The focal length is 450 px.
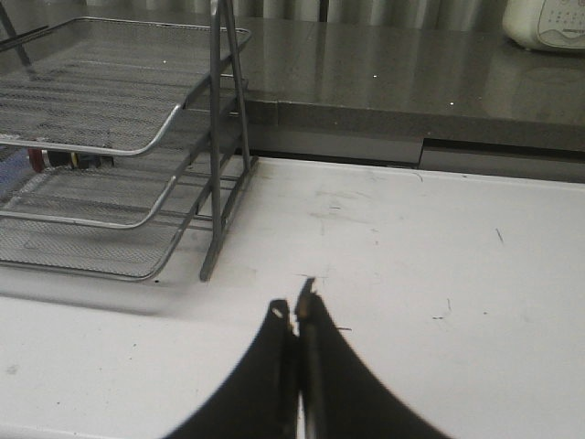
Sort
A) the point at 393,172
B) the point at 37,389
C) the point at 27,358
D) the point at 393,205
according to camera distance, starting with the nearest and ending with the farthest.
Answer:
the point at 37,389, the point at 27,358, the point at 393,205, the point at 393,172

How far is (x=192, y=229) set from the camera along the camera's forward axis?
551 mm

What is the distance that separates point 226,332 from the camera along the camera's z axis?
0.42 meters

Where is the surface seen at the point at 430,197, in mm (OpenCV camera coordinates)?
(197, -17, 632)

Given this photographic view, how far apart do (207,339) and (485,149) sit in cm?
49.2

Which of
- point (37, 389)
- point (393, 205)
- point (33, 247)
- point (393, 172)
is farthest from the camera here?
point (393, 172)

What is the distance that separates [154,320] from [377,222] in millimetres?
296

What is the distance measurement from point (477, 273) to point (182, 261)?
0.33 metres

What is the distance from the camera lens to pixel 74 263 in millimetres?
478

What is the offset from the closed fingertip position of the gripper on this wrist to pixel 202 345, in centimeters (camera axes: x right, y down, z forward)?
(-8.1, 9.1, 29.0)

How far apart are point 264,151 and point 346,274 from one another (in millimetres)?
293

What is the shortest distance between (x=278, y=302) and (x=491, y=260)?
475mm

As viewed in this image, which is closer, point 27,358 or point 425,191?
point 27,358

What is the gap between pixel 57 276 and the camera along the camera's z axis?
1.549 ft

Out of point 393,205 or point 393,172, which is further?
point 393,172

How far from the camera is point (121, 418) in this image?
346 millimetres

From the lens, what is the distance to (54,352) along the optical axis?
1.290 ft

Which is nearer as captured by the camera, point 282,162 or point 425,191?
point 425,191

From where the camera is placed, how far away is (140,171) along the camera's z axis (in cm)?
62.6

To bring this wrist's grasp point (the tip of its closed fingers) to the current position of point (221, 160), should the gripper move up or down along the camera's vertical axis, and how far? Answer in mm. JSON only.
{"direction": "up", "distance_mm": 90}

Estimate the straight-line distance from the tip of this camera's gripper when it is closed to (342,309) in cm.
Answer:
34.2

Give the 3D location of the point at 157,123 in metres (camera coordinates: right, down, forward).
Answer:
(-0.122, -0.079, 0.418)

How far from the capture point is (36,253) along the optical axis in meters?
0.49

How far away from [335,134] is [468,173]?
8.32 inches

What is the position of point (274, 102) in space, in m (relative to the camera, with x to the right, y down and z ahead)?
(-0.022, -0.155, 0.657)

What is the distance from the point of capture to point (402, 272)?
498 mm

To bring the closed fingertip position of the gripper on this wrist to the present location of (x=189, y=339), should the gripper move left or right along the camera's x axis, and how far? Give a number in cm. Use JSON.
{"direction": "left", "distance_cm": 9.4}
